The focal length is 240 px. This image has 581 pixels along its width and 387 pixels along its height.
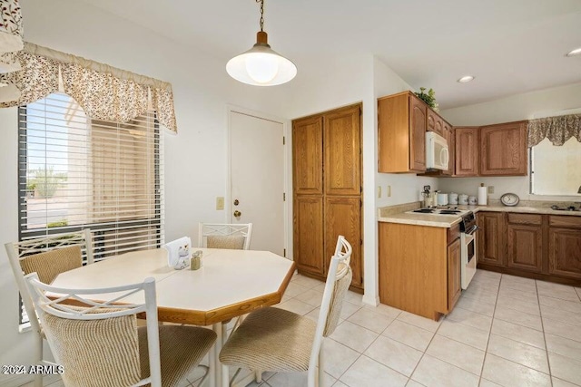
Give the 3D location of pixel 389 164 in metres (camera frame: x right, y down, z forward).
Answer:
(1.06, -0.31, 2.57)

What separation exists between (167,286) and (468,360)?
208 cm

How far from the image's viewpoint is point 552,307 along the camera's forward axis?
244 cm

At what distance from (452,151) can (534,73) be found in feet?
4.23

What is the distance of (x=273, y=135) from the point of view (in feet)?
10.8

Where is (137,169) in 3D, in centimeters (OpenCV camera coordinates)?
(-133, -21, 210)

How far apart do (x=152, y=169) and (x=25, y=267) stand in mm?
1058

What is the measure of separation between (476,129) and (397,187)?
2098mm

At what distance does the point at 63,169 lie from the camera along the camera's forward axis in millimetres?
1733

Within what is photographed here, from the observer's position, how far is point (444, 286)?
7.14 ft

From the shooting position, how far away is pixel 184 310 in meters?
0.93

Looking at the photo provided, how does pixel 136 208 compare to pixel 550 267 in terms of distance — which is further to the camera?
pixel 550 267

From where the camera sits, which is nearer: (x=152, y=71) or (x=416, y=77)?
(x=152, y=71)

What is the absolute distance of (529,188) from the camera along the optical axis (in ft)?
12.1

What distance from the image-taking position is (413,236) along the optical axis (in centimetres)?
238

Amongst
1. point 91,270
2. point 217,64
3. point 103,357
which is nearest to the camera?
point 103,357

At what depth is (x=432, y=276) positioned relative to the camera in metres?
2.26

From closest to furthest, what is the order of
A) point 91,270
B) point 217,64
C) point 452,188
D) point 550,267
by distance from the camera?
point 91,270
point 217,64
point 550,267
point 452,188

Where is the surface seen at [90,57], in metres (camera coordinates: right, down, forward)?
(-1.52, -1.03, 1.83)

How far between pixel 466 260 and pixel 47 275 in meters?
3.51

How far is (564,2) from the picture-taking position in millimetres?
1808

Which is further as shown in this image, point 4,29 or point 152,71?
point 152,71

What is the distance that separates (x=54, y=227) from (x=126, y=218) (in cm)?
44
